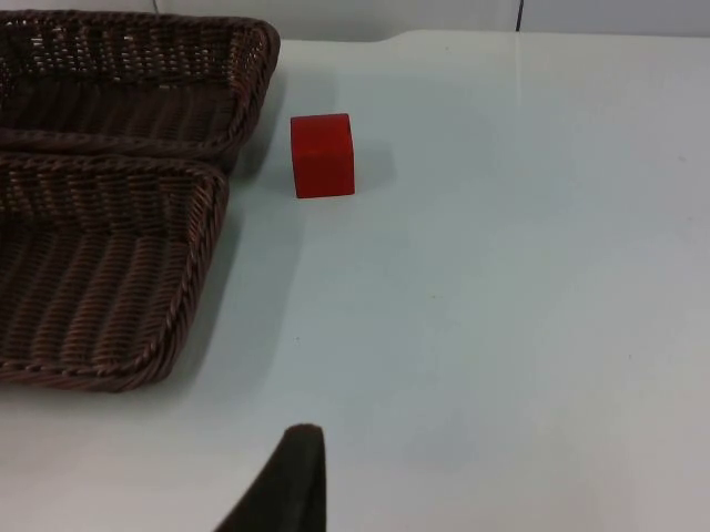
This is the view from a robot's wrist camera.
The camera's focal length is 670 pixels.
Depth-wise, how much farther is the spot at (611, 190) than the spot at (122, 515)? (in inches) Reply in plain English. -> About 6.6 inches further away.
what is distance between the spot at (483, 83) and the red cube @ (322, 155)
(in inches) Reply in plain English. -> It's about 8.9 inches.
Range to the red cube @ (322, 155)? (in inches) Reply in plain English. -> Maybe 21.2 inches.
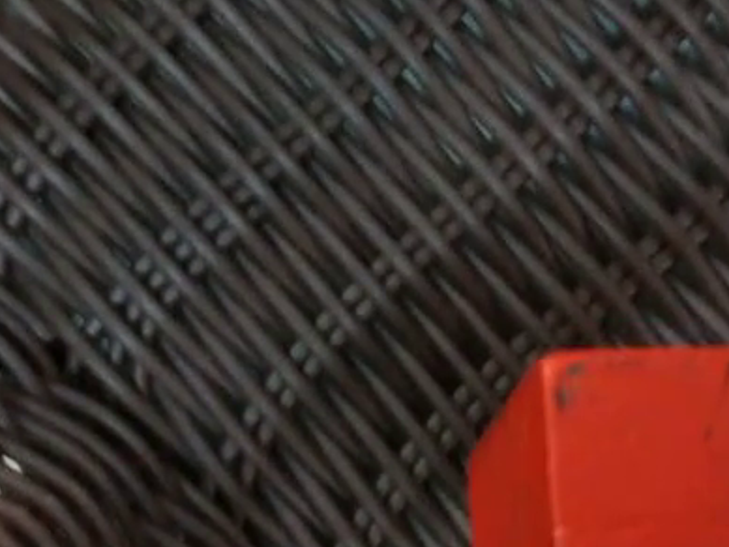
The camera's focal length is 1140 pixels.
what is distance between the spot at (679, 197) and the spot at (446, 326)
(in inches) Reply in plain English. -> It's about 1.5 inches.
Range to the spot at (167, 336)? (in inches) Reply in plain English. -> Maybe 6.3 inches.
